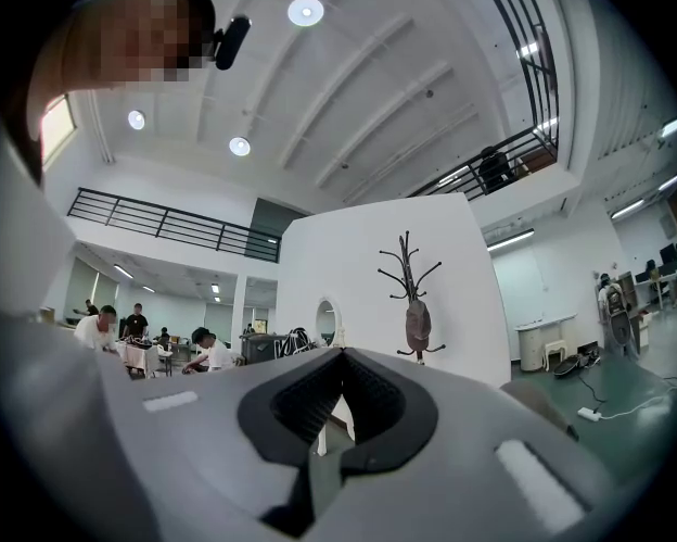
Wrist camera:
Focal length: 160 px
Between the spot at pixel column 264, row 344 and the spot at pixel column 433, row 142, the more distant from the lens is the spot at pixel column 433, row 142.
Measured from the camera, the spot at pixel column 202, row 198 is 3.71 metres away.
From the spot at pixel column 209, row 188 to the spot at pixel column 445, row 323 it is 6.17 metres.
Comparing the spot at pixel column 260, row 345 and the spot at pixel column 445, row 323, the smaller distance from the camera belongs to the spot at pixel column 445, row 323.
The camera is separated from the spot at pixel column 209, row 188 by 3.92 metres.
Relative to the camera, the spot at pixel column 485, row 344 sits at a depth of 0.71 metres.
